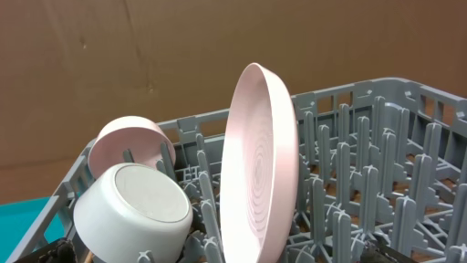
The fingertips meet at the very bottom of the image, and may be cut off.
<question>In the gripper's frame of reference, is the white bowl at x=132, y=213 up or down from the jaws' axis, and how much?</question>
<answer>8.8 centimetres down.</answer>
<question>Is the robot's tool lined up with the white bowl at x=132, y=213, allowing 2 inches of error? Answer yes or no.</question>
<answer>No.</answer>
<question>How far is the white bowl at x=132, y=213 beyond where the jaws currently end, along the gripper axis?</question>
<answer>Approx. 13.6 centimetres.</answer>
